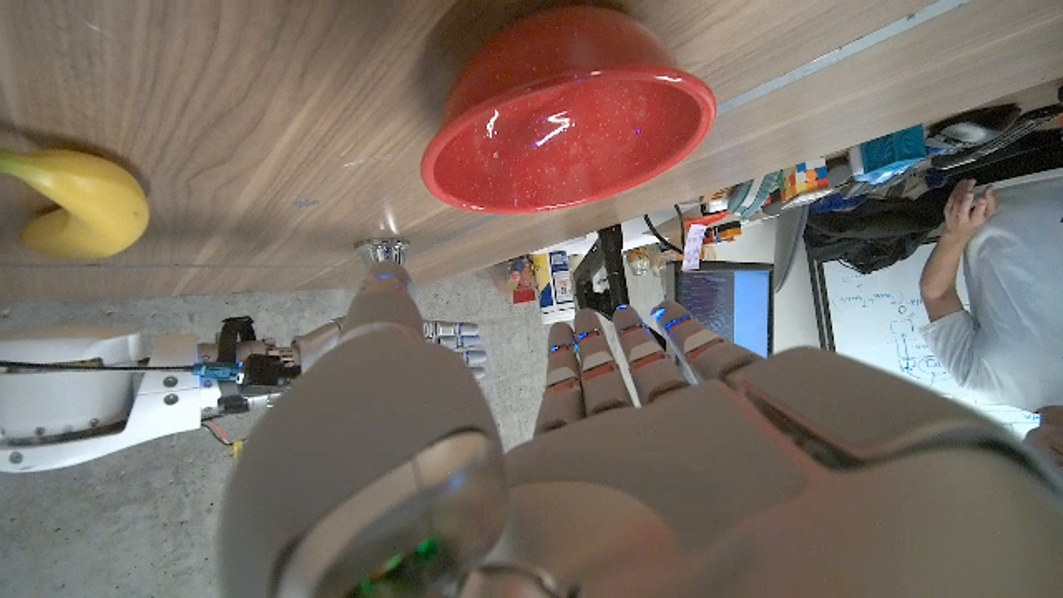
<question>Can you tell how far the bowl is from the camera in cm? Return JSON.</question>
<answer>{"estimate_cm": 25.2}</answer>
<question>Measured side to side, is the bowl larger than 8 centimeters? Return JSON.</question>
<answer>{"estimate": true}</answer>
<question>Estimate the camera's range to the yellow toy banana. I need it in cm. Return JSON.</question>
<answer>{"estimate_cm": 23.4}</answer>
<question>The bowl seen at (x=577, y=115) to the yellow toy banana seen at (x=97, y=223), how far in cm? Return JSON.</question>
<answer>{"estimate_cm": 31.6}</answer>
